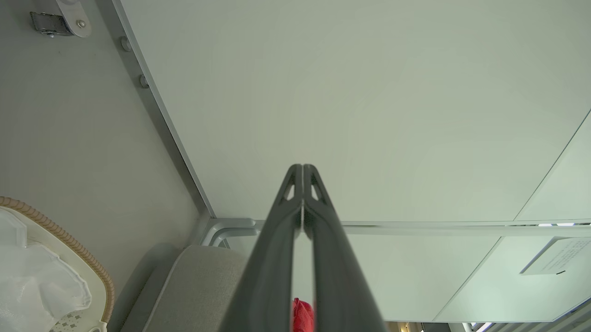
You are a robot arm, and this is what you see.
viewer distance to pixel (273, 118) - 62 cm
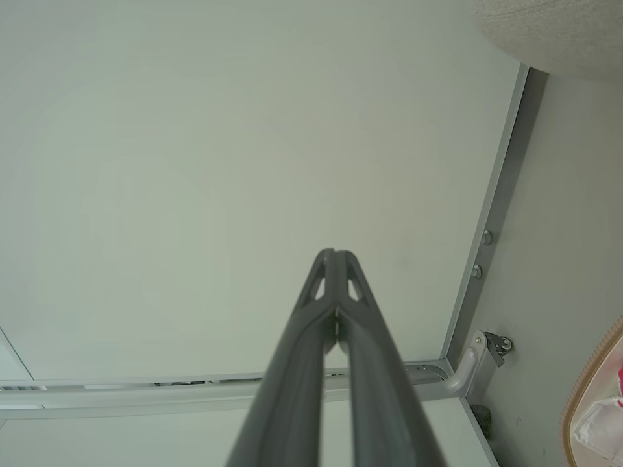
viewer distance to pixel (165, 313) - 78 cm
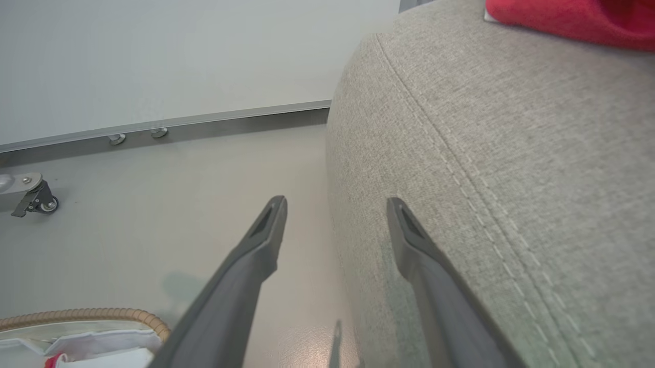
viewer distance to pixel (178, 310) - 38 cm
